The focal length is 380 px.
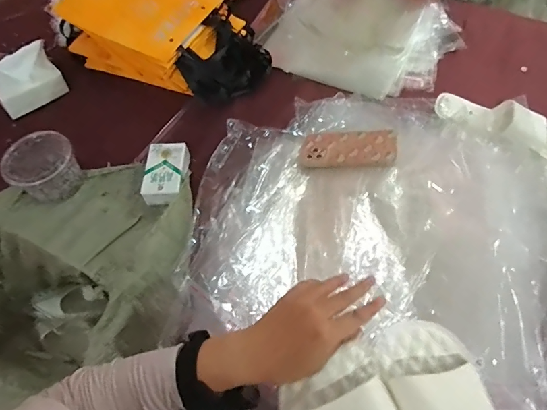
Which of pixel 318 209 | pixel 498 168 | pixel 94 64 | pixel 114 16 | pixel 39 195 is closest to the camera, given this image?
pixel 498 168

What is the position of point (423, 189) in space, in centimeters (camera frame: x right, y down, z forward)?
(21.4, -2.2, 54.4)

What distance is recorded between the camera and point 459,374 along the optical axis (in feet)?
1.27

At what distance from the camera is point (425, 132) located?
62.1 cm

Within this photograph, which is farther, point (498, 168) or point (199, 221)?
point (199, 221)

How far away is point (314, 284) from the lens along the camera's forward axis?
41.5 centimetres

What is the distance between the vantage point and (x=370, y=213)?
0.56m

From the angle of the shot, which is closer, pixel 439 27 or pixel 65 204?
pixel 65 204

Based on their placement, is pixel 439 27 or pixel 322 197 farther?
pixel 439 27

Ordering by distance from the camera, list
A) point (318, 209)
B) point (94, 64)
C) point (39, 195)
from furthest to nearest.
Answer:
point (94, 64), point (39, 195), point (318, 209)

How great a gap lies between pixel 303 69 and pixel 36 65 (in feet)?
1.76

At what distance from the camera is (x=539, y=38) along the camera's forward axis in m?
0.86

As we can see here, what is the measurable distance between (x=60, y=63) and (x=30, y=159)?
29.3cm

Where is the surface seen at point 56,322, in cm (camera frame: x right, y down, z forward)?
(-45.5, 24.7, 79.5)

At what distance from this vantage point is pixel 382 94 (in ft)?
2.56

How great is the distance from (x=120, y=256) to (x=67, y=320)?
1.078 ft

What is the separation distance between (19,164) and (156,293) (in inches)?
13.27

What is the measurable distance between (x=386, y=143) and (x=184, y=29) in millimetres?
440

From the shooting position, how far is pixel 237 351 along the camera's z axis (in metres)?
0.36

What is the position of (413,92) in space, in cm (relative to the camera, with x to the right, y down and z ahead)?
(28.4, -23.0, 77.7)

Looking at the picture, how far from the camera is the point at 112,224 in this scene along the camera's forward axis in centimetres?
63.3

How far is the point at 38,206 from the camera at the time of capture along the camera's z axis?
657mm

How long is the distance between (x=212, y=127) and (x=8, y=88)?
407mm
